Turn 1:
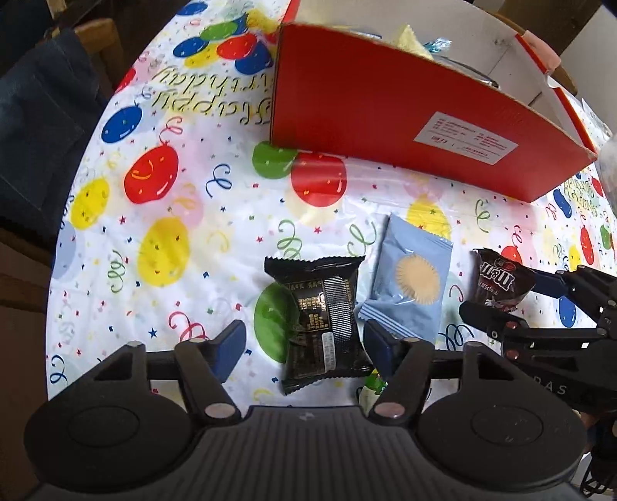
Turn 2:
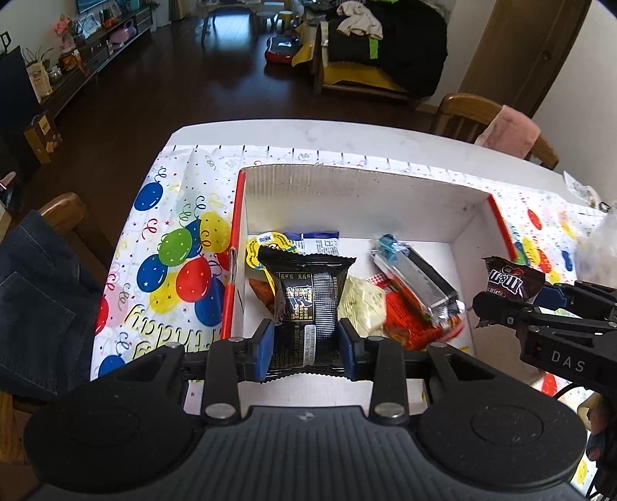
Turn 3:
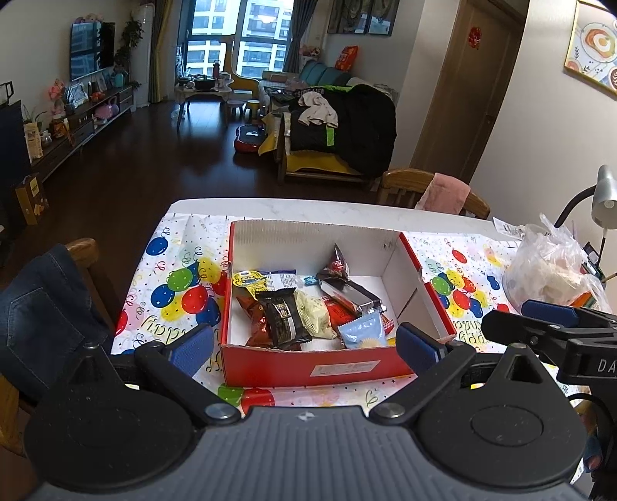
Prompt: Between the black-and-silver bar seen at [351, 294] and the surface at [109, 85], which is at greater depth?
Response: The surface at [109, 85].

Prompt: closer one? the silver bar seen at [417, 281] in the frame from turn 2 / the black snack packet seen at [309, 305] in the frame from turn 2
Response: The black snack packet.

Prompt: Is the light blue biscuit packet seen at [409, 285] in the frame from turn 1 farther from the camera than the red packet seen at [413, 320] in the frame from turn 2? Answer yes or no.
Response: No.

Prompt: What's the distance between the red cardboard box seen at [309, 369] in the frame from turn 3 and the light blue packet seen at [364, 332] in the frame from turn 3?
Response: 10.6 cm.

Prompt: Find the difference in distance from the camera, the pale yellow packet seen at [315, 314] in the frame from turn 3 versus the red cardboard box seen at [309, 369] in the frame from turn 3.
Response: 6.3 cm.

